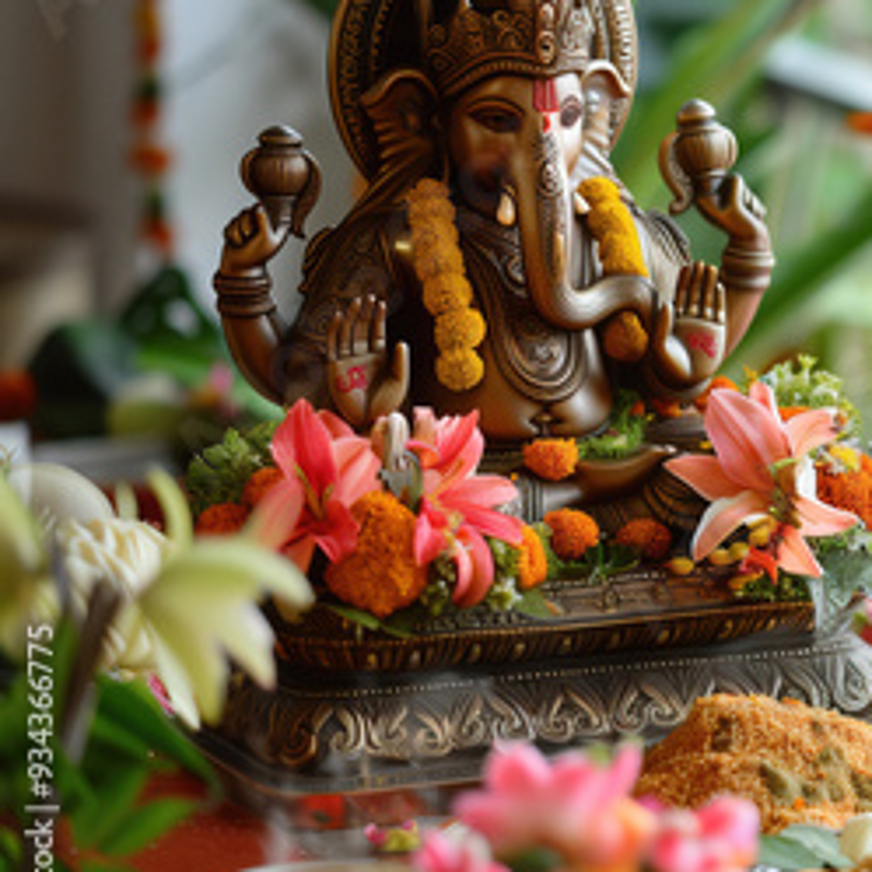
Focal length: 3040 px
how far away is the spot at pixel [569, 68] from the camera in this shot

50.9 in

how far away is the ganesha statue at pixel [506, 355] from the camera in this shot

51.0 in

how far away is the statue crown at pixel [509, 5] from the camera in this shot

50.3 in

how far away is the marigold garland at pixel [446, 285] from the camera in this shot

50.5 in

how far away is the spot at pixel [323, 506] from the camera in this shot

48.0 in

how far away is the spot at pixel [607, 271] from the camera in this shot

52.0 in

